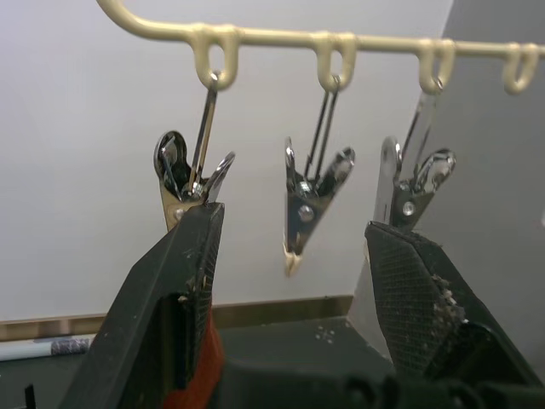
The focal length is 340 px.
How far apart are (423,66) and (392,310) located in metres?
0.157

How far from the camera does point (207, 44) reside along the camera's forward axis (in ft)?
0.537

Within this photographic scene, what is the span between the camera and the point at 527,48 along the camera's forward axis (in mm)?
191

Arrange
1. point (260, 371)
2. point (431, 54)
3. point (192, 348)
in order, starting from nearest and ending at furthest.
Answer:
point (260, 371), point (192, 348), point (431, 54)

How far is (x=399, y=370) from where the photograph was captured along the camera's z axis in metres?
0.079

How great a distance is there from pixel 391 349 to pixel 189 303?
5.4 centimetres

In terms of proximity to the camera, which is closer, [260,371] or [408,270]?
[260,371]

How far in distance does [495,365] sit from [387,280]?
32 millimetres

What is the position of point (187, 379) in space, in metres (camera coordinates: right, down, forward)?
(-0.018, 0.036, 0.070)

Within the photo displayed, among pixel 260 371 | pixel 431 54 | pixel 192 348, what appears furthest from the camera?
pixel 431 54

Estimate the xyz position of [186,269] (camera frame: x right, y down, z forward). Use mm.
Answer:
(-17, 13, 67)

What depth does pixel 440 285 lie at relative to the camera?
68 millimetres

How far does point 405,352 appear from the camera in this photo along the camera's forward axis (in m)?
0.077

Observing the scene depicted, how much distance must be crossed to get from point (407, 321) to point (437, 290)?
0.013 metres

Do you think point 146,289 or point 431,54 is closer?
point 146,289

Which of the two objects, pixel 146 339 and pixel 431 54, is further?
pixel 431 54

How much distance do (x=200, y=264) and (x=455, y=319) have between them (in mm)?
50

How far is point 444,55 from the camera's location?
183mm

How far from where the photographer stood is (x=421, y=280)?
0.072 m

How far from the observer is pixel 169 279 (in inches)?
2.54

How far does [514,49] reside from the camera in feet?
0.624

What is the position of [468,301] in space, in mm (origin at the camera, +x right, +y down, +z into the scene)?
(39, 19, 65)
